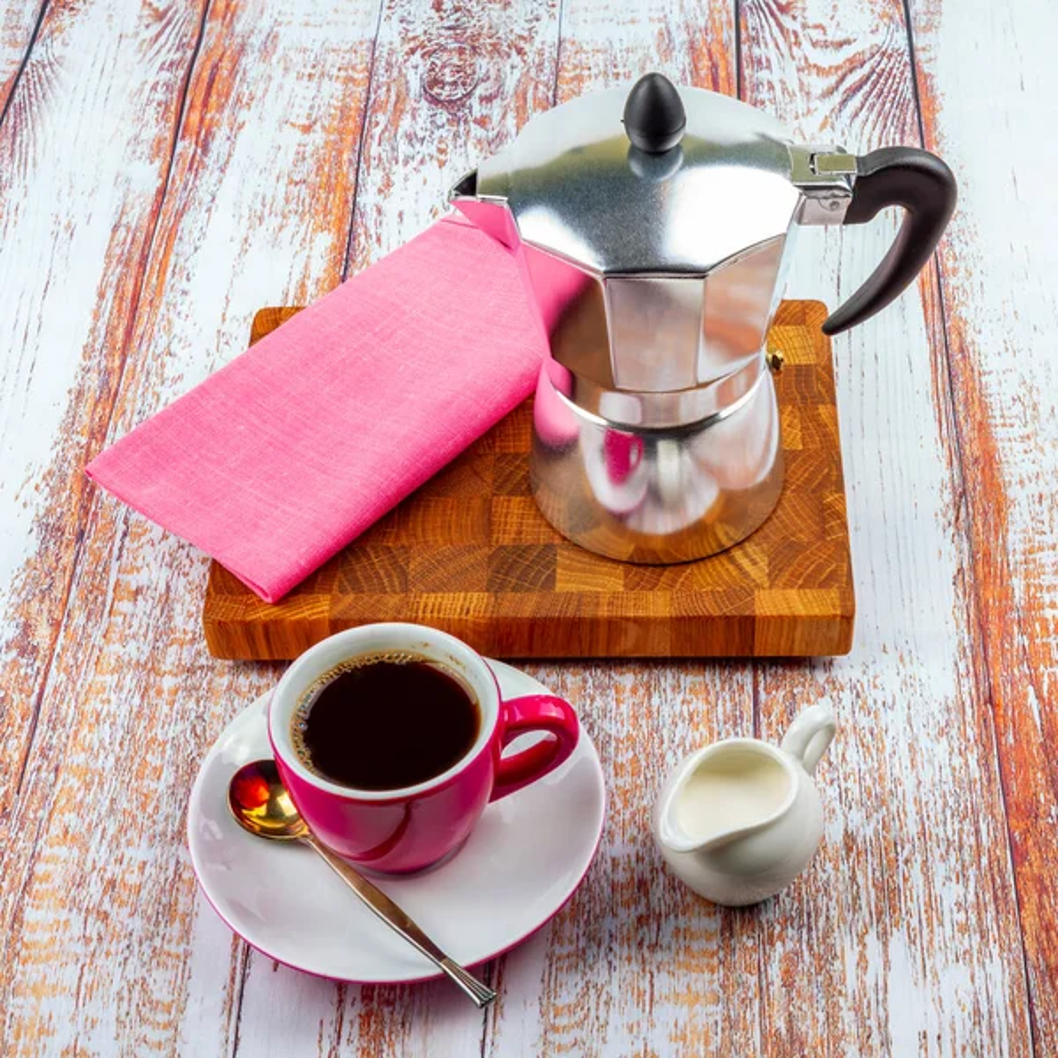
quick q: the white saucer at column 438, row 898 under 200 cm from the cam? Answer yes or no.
Yes
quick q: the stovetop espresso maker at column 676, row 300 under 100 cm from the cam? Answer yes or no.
Yes
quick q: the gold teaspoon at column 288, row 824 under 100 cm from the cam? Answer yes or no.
Yes
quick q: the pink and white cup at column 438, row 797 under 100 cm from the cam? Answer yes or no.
Yes
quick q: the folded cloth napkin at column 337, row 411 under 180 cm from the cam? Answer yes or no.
Yes
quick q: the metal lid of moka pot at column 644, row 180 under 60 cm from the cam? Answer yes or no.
No
